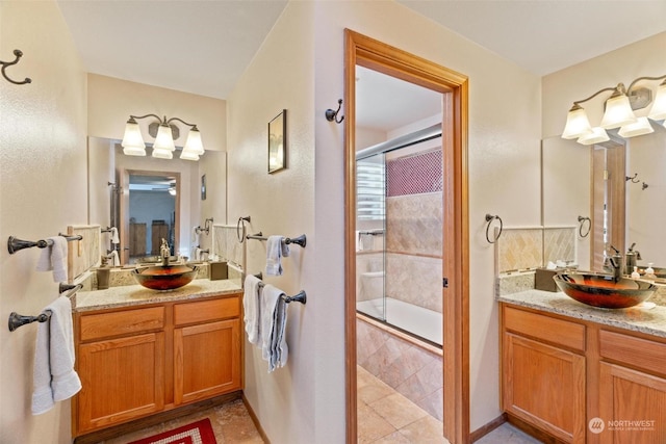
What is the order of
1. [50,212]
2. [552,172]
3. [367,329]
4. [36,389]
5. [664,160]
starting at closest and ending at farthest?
[36,389] → [50,212] → [664,160] → [552,172] → [367,329]

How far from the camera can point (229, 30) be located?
176cm

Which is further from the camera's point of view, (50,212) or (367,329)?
(367,329)

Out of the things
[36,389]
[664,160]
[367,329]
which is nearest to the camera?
[36,389]

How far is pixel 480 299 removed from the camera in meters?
1.95

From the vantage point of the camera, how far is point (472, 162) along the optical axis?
74.8 inches

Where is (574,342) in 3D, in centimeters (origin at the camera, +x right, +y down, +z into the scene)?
(134, 67, 169)

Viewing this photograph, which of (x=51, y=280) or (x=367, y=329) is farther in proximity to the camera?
(x=367, y=329)

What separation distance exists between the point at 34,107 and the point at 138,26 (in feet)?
2.61

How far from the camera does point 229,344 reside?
2.28 m

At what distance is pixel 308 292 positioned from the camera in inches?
55.4

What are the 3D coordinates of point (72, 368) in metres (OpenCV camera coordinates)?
(-1.05, 0.59, 1.23)

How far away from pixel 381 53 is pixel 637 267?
6.66 feet

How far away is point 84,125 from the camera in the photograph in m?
2.14

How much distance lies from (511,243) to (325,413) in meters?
1.64

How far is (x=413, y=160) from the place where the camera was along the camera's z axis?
11.7ft

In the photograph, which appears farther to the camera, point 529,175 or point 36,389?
point 529,175

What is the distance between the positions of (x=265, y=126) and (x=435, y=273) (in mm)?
2449

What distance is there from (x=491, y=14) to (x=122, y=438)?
337 centimetres

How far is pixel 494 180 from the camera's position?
2018 millimetres

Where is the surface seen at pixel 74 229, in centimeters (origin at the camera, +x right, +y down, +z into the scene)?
(-155, 4, 182)

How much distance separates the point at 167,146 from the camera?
235cm

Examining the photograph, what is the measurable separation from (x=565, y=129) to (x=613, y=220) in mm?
682
